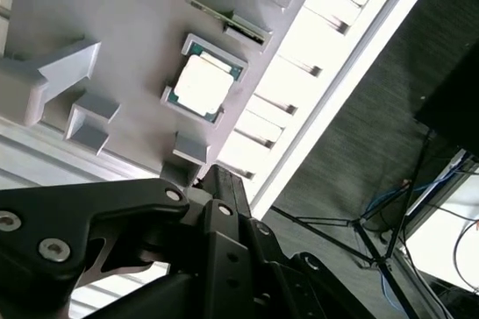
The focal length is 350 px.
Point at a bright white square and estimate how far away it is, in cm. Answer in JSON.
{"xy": [203, 87], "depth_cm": 30.4}
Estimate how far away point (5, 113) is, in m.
0.195
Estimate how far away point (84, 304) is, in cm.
48.5
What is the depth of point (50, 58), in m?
0.223
